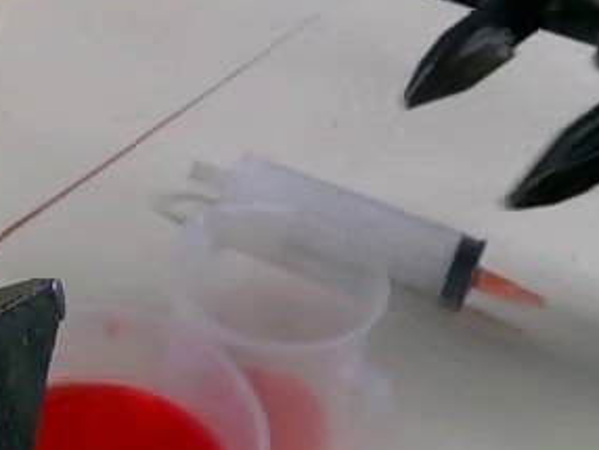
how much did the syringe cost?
can't tell from a photo

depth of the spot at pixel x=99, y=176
around 45.2 cm

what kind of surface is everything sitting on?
a plain whitish surface

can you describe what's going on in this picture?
a clear syringe with a black band and an orange tip lies on a pale surface, behind a see-through plastic cup. another translucent container with bright red contents is in the lower left. dark gripper fingers poke in from the upper right and the left edge.

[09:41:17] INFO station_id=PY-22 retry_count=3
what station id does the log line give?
the station id in the log is PY-22.

